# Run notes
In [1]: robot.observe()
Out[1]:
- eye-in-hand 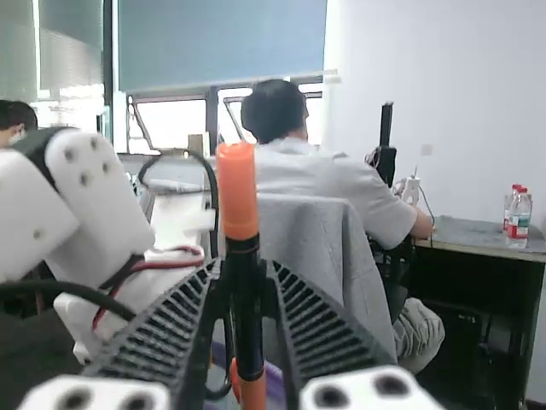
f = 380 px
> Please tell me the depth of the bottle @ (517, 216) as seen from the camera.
Looks like 1.44 metres.
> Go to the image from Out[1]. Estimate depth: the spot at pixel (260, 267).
It's roughly 0.13 metres from the lens.
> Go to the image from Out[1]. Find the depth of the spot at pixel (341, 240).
0.68 metres or so.
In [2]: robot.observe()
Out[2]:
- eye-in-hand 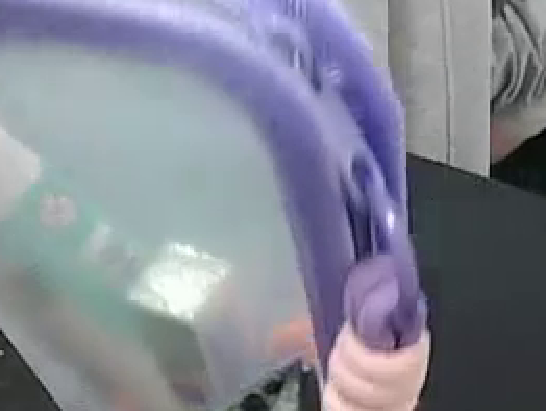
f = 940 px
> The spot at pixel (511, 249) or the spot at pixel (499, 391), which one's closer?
I'd say the spot at pixel (499, 391).
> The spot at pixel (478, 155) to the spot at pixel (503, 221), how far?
roughly 0.34 metres
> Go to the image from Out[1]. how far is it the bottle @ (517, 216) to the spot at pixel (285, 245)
Looks like 1.15 metres.
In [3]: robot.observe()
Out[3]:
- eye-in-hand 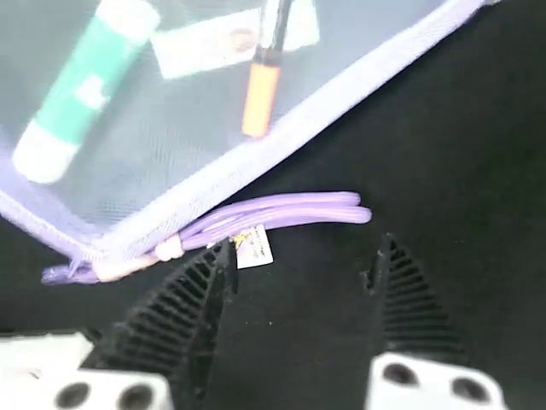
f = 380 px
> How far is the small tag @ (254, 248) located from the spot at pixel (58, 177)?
It's about 0.09 metres.
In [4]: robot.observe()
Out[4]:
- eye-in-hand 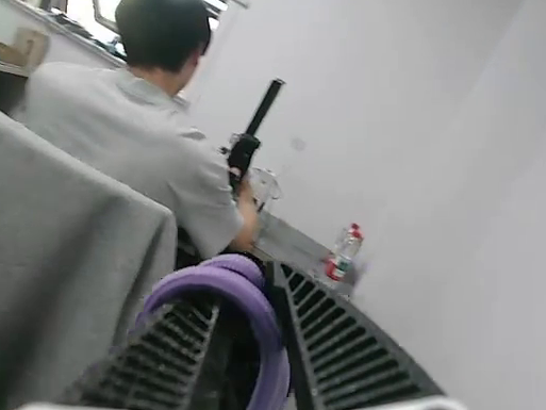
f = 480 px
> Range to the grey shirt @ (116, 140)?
0.97 metres, roughly.
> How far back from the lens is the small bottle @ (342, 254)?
About 1.74 metres.
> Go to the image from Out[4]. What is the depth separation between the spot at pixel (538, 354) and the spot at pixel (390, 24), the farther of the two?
That's about 0.90 metres.
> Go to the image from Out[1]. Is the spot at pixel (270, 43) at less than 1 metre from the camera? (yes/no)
No
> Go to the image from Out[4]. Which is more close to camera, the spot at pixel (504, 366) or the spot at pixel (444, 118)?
I'd say the spot at pixel (504, 366).
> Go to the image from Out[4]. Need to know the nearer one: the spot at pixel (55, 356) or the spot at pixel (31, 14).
It's the spot at pixel (55, 356).
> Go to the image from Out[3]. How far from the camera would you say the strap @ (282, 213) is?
Depth: 0.18 metres.
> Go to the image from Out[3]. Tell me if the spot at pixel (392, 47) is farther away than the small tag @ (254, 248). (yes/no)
No
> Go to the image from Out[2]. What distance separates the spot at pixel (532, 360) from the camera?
Roughly 0.35 metres.
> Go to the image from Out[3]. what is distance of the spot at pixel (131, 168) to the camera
I'd say 0.17 metres.
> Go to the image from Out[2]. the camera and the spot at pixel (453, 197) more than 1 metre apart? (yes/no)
No
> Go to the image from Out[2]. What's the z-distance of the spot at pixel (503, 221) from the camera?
0.41 metres from the camera.
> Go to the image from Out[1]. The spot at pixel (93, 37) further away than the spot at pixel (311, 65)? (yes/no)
Yes
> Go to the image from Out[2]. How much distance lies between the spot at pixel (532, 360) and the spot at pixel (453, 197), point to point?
Straight line: 0.10 metres.
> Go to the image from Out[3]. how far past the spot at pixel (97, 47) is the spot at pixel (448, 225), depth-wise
By about 0.04 metres.
